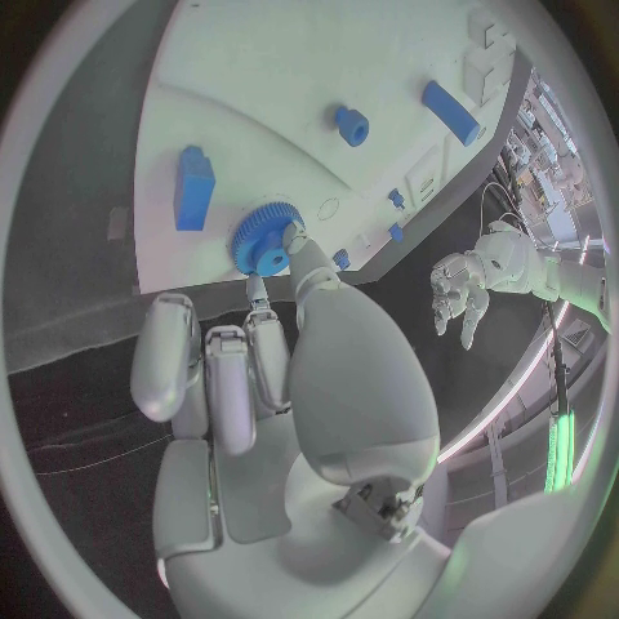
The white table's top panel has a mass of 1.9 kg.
1. Next: the spot at [262, 151] or the spot at [321, 225], which is closer to the camera? Use a full sentence.
Out of the spot at [262, 151] and the spot at [321, 225], closest to the camera is the spot at [262, 151].
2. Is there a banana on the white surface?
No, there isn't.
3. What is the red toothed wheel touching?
The toothed wheel is blue, not red, and robot fingers are touching it.
4. Please tell me the depth of the blue gear at [262, 239] as seen from the camera. Use a full sentence.
The blue gear at [262, 239] has a depth from the camera of 0.111 metres.
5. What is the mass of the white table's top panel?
The top panel has a mass of 1.9 kg.
6. From where the camera sits, does the spot at [203, 275] lie nearer than the spot at [159, 214]?
no
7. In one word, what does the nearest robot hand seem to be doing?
Grasping
8. Of the spot at [255, 164] and the spot at [397, 210], which lies nearer to the camera? Use a full sentence.
When the spot at [255, 164] and the spot at [397, 210] are compared by distance to the camera, the closer is the spot at [255, 164].
